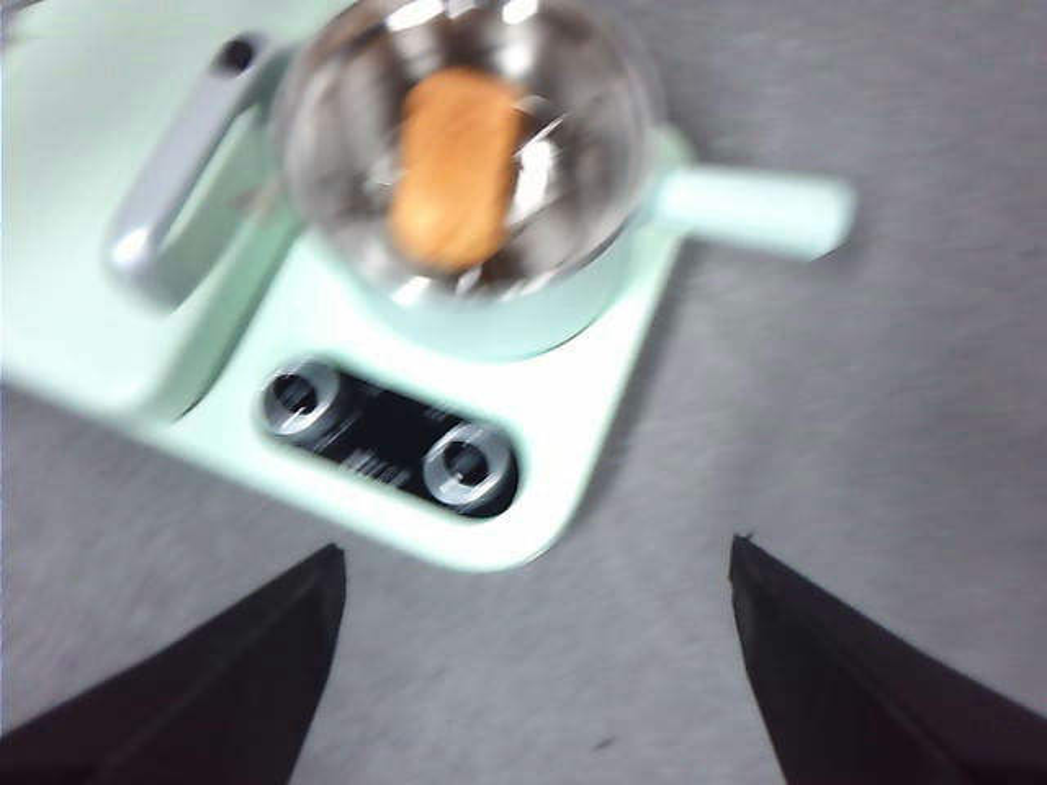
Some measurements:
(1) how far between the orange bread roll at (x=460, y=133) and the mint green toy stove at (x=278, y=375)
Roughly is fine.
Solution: 138 mm
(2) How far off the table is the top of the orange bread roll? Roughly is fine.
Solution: 141 mm
